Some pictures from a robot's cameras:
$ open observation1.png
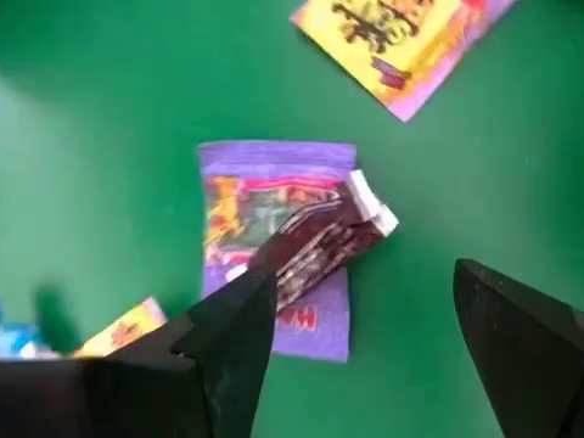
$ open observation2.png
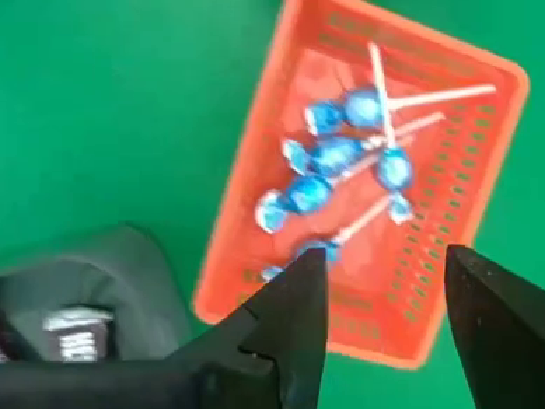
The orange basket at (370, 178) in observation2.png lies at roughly 9.9 in from the camera.
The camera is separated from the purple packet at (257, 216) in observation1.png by 7.3 in.
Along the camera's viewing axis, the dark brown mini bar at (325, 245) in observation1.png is 6.1 in out.
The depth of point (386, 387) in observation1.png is 6.7 in.
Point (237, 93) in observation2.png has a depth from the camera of 9.7 in.
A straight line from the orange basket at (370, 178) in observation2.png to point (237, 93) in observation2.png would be 3.4 in long.
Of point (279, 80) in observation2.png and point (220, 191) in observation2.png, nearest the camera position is point (279, 80) in observation2.png.
